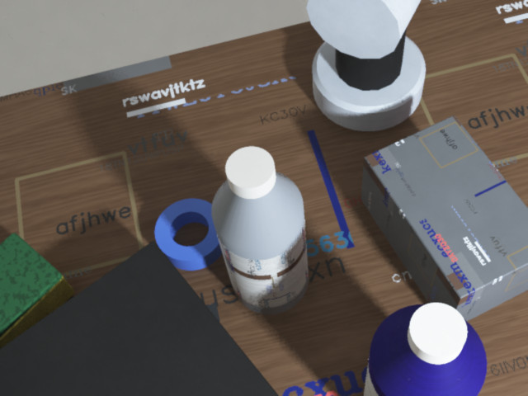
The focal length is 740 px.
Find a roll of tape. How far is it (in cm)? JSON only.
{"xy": [175, 222], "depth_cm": 61.0}
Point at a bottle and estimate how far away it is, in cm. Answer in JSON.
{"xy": [426, 354], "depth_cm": 38.8}
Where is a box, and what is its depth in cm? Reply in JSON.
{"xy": [450, 218], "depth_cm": 53.2}
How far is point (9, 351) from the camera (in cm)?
52.8
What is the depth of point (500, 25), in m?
0.70
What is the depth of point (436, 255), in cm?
51.9
